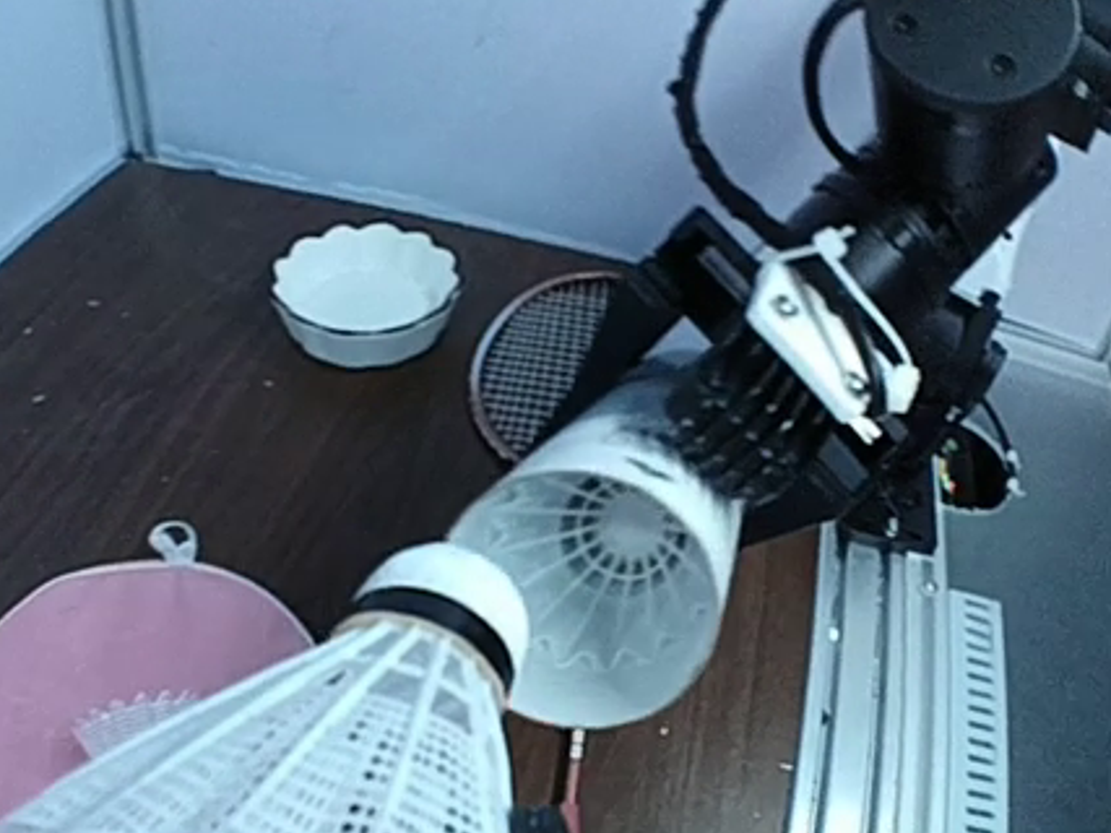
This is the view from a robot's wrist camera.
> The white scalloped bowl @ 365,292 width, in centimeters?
13
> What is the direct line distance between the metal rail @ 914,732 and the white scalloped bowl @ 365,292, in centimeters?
49
